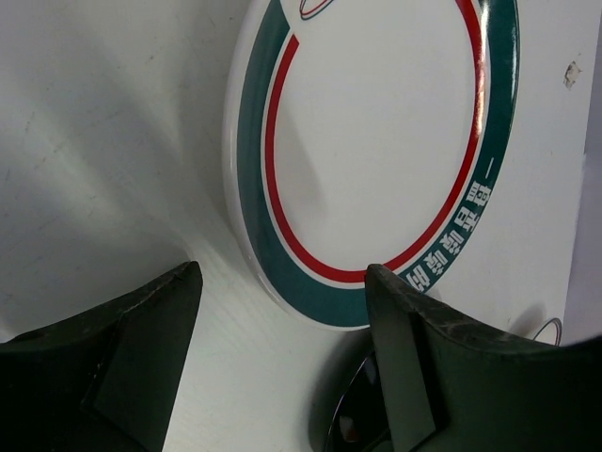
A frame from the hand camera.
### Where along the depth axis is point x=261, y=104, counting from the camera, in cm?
Roughly 13.1 centimeters

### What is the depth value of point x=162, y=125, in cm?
Roughly 12.7 centimeters

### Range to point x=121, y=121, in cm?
Roughly 11.8 centimeters

